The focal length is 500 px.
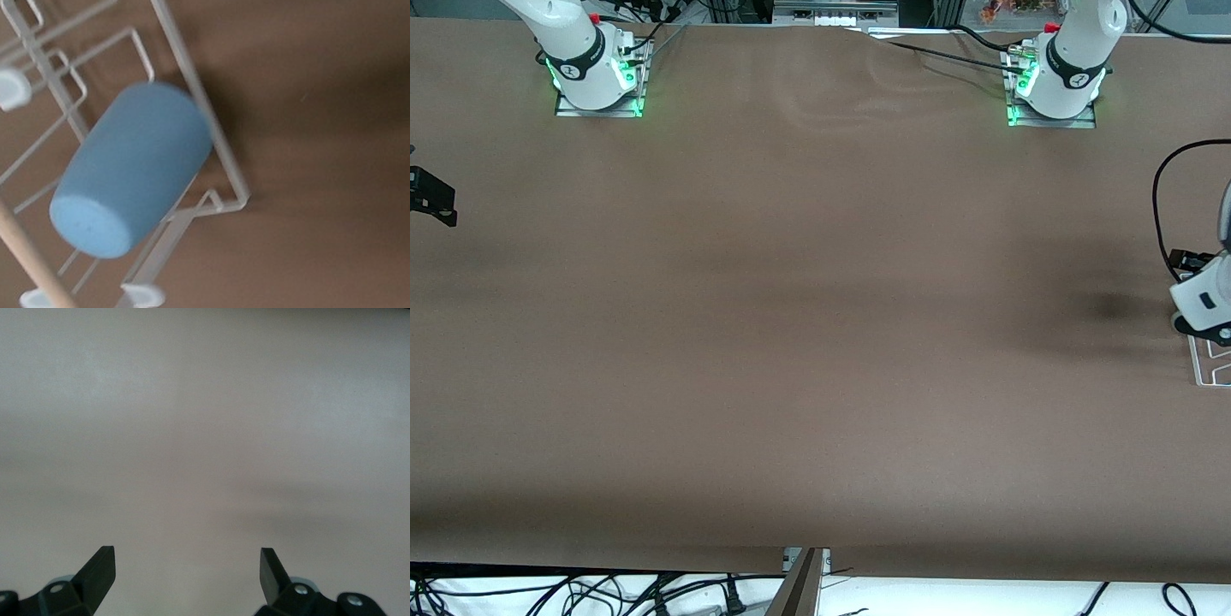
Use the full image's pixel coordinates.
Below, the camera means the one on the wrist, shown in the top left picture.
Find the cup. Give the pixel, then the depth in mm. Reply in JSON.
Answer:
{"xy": [130, 187], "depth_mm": 305}

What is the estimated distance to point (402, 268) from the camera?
43.7 centimetres

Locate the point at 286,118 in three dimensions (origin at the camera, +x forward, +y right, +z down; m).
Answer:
(0.400, 0.065, -0.028)

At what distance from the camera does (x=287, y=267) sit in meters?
0.485

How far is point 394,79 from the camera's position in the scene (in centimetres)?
35.2

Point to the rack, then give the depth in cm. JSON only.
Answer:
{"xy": [189, 78], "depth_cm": 41.1}

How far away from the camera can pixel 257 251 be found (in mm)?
488

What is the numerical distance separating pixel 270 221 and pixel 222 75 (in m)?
0.145

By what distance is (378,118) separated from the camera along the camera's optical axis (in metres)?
0.371

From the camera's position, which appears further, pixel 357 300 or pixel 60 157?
pixel 60 157

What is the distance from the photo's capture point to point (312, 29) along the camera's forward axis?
355 millimetres

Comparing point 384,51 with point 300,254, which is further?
point 300,254

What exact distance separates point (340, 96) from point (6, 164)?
0.353 metres

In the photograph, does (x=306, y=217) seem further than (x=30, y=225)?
No

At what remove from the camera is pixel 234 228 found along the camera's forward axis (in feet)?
1.580

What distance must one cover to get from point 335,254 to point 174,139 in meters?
0.209

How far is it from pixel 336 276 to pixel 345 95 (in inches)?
7.50

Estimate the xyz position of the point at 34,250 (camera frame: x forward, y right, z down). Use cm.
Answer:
(32.0, -10.4, 6.0)

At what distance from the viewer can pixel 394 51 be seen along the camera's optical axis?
0.342 metres
